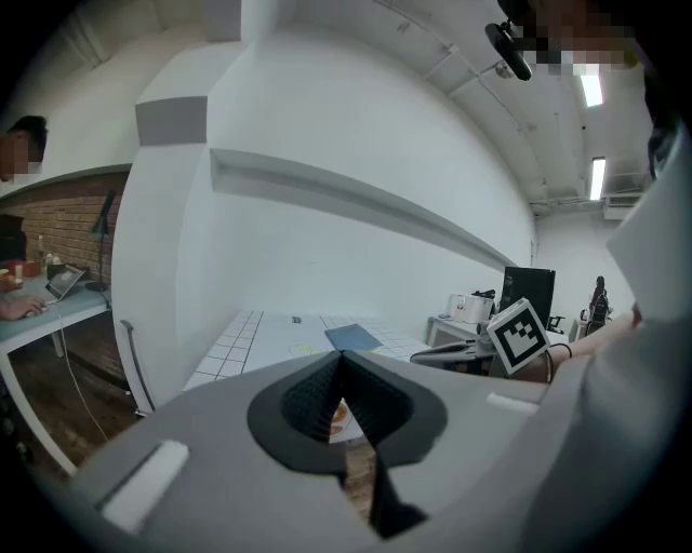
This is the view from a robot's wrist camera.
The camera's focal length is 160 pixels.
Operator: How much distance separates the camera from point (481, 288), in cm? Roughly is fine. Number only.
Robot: 154
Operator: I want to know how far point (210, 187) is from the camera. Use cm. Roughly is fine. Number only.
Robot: 58
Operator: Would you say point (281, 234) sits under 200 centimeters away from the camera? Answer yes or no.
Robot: yes
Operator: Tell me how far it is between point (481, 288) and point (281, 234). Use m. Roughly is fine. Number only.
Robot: 2.05
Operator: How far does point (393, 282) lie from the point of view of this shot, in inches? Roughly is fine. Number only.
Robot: 41
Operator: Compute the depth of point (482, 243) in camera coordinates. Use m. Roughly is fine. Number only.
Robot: 1.29
